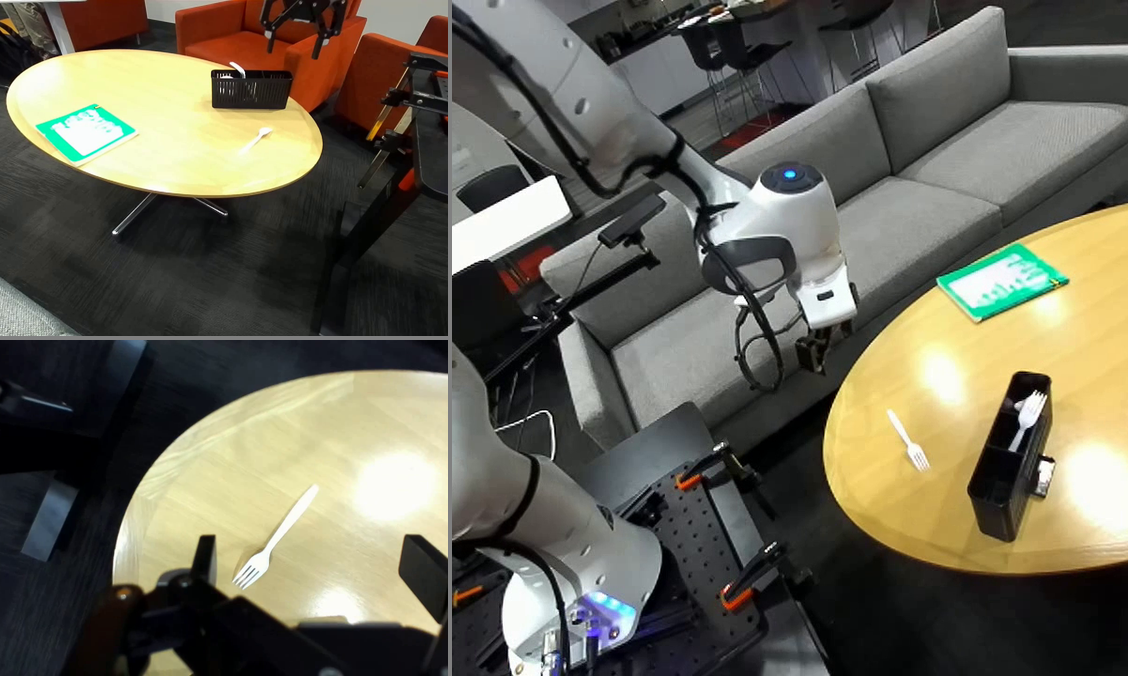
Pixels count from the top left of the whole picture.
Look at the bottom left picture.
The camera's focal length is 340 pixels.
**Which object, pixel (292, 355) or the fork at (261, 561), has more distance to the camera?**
I think pixel (292, 355).

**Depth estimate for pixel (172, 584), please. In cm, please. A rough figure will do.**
I'd say 11 cm.

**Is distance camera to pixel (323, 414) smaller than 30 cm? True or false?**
False

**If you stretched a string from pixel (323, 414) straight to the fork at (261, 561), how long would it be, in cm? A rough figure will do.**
Roughly 20 cm.

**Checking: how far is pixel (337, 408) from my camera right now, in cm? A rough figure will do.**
It's 41 cm away.

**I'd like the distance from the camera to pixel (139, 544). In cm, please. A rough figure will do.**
About 42 cm from the camera.

